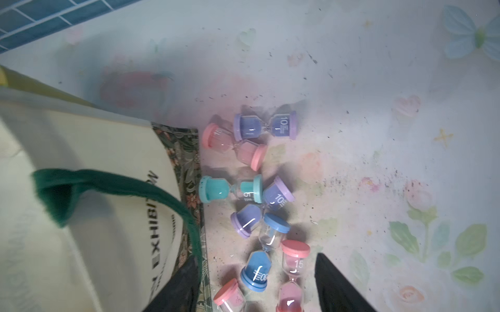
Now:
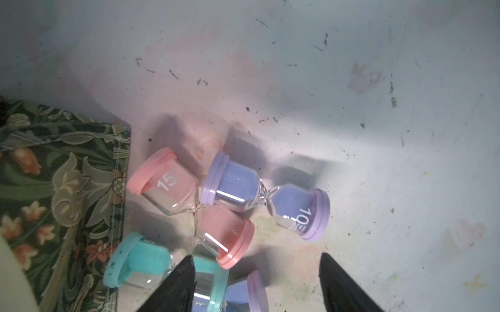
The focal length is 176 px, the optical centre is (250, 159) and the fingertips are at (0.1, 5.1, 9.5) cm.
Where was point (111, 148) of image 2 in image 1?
[190, 140]
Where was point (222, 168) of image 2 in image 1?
[240, 120]
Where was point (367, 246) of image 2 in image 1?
[345, 140]
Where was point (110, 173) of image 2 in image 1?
[191, 153]
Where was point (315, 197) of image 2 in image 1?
[290, 114]
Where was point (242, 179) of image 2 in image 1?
[250, 121]
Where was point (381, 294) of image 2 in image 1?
[375, 170]
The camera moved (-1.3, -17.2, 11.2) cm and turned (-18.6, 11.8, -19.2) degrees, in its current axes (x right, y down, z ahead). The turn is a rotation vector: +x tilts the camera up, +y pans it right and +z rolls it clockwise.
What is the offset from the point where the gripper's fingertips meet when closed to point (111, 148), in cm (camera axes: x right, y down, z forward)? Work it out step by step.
Match in image 1: (190, 140)
Lens distortion: small
Corrected for the turn = (190, 140) rotated by (18.6, -11.8, 19.2) degrees = (159, 42)
Parallax in y = 42 − 148 = -106 px
Pixels from centre = 42 − 159 = -117 px
Depth = (focal length × move down − pixels from centre × move ahead) / parallax = (176 × (-17.2) − (-117) × 11.2) / (-106) = (-3027.2 − (-1310.4)) / (-106) = -1716.8 / (-106) = 16.2 cm
Right of the camera ≈ -12.9 cm
Down from the camera ≈ -0.9 cm
From the fingertips = (right, down, depth) − fingertips = (-12.9, -0.9, 16.2) − (0.1, 5.1, 9.5) = (-13.0, -6.0, 6.7) cm
Between the fingers? no
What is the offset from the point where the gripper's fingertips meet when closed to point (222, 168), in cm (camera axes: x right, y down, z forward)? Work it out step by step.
Match in image 1: (240, 120)
Lens distortion: small
Corrected for the turn = (240, 120) rotated by (18.6, -11.8, 19.2) degrees = (226, 44)
Parallax in y = 44 − 168 = -124 px
Pixels from centre = 44 − 159 = -115 px
Depth = (focal length × move down − pixels from centre × move ahead) / parallax = (176 × (-17.2) − (-115) × 11.2) / (-124) = (-3027.2 − (-1288)) / (-124) = -1739.2 / (-124) = 14.0 cm
Right of the camera = (x − centre x) × depth / focal length = (222 − 250) × 14.0 / 176 = -2.2 cm
Down from the camera = (y − centre y) × depth / focal length = (168 − 159) × 14.0 / 176 = 0.7 cm
From the fingertips = (right, down, depth) − fingertips = (-2.2, 0.7, 14.0) − (0.1, 5.1, 9.5) = (-2.3, -4.4, 4.5) cm
Between the fingers? no
